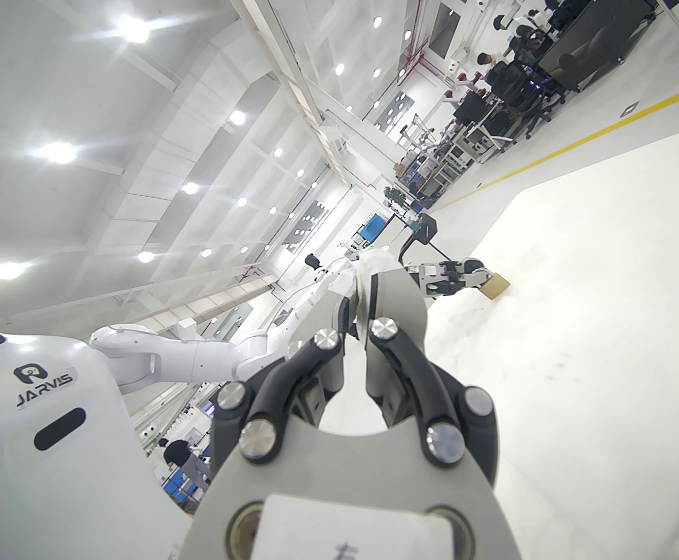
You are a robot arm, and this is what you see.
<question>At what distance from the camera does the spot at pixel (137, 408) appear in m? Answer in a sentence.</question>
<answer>The spot at pixel (137, 408) has a depth from the camera of 4.11 m.</answer>
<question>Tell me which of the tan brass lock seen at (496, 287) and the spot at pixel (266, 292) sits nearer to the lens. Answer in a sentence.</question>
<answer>Measured from the camera, the closer of the tan brass lock seen at (496, 287) and the spot at pixel (266, 292) is the tan brass lock seen at (496, 287).</answer>
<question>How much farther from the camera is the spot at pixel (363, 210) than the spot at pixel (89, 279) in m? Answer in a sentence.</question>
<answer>The depth offset of the spot at pixel (363, 210) relative to the spot at pixel (89, 279) is 3.08 m.</answer>
